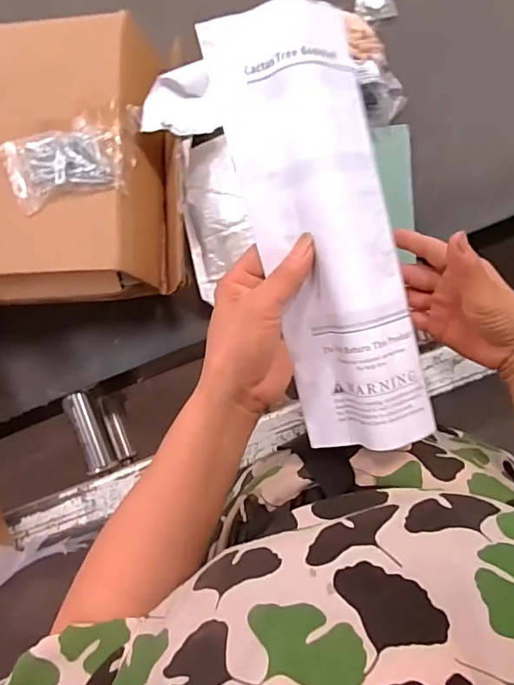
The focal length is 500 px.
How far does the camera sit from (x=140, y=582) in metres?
0.322

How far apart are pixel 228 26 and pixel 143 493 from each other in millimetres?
295

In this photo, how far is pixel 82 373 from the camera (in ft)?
1.863

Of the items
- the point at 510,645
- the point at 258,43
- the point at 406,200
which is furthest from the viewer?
the point at 406,200

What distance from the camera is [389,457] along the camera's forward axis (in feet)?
1.259

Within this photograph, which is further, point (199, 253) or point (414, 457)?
point (199, 253)

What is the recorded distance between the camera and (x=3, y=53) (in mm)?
486

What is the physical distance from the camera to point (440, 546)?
0.232 metres

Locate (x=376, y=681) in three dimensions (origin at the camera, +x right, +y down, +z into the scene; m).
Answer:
(0.049, 0.140, 0.196)

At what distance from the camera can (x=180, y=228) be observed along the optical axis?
48.8 centimetres

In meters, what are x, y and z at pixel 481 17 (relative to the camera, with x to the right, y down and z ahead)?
(0.242, -0.347, 0.560)

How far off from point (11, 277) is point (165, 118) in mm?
207

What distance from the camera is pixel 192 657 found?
222 millimetres

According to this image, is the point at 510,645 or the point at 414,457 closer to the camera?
the point at 510,645

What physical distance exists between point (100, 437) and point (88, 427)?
0.020m

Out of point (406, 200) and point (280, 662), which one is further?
point (406, 200)

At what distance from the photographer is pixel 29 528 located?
562mm

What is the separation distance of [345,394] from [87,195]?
29.5 centimetres

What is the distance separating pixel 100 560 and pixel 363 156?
0.326 meters

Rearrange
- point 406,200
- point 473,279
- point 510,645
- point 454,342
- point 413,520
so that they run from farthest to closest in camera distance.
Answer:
point 406,200 → point 454,342 → point 473,279 → point 413,520 → point 510,645

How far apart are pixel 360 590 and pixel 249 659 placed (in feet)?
0.193

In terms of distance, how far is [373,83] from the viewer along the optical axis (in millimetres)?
496

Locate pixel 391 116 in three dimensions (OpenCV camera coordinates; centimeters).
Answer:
(13.9, -23.0, 53.0)
